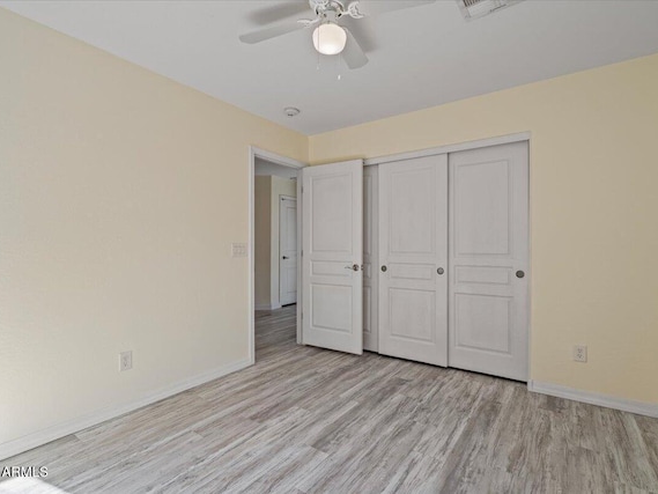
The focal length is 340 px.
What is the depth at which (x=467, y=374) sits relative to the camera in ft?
10.1

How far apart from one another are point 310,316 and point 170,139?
92.1 inches

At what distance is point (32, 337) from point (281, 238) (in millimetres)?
4619

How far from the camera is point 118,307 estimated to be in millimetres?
2404

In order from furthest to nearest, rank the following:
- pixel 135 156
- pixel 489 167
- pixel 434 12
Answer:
1. pixel 489 167
2. pixel 135 156
3. pixel 434 12

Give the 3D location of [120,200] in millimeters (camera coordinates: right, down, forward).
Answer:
(-1460, -325, 2416)

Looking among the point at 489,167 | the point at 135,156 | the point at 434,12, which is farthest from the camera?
the point at 489,167

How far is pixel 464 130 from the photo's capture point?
307 centimetres

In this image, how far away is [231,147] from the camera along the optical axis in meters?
3.20

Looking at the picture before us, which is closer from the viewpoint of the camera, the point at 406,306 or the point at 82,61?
the point at 82,61

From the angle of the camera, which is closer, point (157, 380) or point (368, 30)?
point (368, 30)

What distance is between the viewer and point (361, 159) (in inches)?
145

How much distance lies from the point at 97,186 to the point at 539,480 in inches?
121

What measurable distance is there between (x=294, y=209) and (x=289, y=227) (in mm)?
388

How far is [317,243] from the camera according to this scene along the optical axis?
3944 mm

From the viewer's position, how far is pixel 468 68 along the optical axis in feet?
8.25

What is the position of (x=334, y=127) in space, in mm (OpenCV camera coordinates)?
(67, -1345, 3849)

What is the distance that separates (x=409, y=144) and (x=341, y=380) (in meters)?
2.34

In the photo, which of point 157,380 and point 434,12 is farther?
point 157,380

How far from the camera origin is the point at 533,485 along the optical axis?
1644 mm

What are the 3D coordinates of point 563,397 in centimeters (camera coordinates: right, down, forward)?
(180, 115, 258)

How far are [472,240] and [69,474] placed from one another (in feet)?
10.5

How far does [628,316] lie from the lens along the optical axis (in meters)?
2.37
